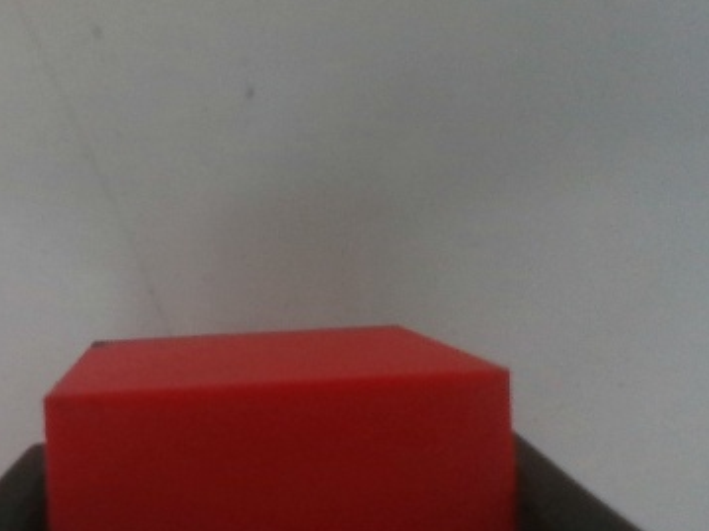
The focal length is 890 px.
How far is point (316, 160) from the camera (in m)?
0.164
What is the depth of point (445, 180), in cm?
16.6
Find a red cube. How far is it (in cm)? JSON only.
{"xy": [279, 464], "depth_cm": 10.0}
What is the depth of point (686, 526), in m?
0.172
